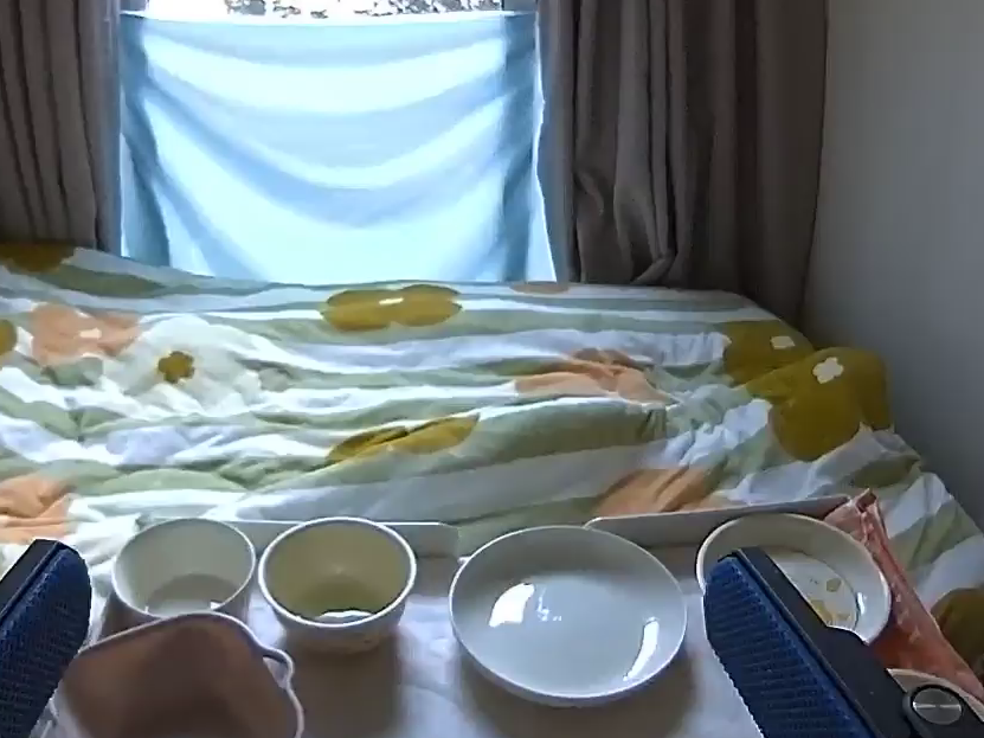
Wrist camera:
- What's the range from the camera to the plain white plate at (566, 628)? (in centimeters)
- 53.2 centimeters
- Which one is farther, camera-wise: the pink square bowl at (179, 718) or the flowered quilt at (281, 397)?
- The flowered quilt
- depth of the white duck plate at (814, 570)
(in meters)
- 0.553 meters
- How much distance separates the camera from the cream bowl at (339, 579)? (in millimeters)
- 557 millimeters
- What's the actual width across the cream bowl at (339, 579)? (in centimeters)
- 11.6 centimeters
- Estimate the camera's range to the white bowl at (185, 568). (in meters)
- 0.565 meters
